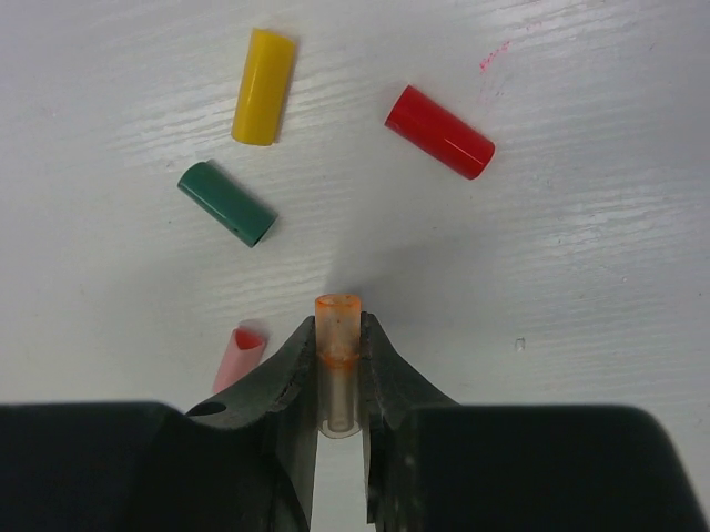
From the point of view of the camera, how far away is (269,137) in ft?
0.424

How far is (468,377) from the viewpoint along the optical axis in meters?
0.156

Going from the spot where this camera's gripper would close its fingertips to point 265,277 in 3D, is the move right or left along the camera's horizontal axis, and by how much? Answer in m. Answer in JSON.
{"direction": "left", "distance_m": 0.026}

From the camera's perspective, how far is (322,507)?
0.195 meters

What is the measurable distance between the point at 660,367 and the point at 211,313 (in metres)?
0.156

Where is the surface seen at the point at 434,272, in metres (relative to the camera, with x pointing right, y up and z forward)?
(0.025, -0.001, 0.142)

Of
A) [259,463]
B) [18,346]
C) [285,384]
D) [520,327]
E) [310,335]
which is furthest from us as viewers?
[18,346]

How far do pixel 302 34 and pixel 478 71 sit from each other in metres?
0.049

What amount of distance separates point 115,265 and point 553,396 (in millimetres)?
164

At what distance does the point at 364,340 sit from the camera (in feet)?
0.396

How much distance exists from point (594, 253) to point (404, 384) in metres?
0.082

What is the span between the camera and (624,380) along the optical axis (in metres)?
0.148

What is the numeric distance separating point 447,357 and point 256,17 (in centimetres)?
12.2

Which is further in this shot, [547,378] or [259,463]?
[547,378]

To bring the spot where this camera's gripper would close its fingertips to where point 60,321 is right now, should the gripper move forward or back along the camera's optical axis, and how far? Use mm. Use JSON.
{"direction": "forward", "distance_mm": 25}

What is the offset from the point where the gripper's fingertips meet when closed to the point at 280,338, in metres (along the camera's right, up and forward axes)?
(-0.023, -0.006, 0.012)

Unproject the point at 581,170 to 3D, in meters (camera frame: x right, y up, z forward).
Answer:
(0.064, 0.028, 0.124)

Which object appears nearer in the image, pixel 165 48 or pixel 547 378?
pixel 165 48

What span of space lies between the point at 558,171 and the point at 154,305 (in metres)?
0.145

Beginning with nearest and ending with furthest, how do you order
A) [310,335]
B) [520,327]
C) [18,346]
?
[310,335] → [520,327] → [18,346]

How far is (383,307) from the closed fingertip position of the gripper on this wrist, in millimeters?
15

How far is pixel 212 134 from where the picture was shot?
0.135 metres

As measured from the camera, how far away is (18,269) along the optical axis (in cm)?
16.7

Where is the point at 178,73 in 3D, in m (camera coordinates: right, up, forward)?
(-0.053, 0.058, 0.129)

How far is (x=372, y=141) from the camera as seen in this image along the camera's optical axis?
12.9 centimetres

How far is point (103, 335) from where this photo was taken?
0.569 ft

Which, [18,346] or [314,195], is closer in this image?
[314,195]
